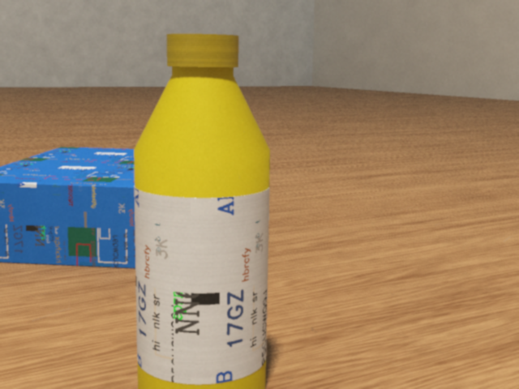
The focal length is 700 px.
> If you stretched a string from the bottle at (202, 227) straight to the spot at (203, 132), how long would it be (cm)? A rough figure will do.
My estimate is 4 cm.
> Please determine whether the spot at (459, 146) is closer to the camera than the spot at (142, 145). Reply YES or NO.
NO.
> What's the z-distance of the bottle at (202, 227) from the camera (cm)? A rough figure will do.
Roughly 28 cm from the viewpoint.
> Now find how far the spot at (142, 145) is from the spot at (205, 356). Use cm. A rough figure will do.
Estimated: 9 cm.
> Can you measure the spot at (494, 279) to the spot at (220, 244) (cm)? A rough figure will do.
I'd say 28 cm.
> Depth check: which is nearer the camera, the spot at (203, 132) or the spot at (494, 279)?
The spot at (203, 132), I think.
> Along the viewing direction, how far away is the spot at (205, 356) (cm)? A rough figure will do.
Approximately 29 cm.
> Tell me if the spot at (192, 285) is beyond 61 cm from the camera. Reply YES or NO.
NO.
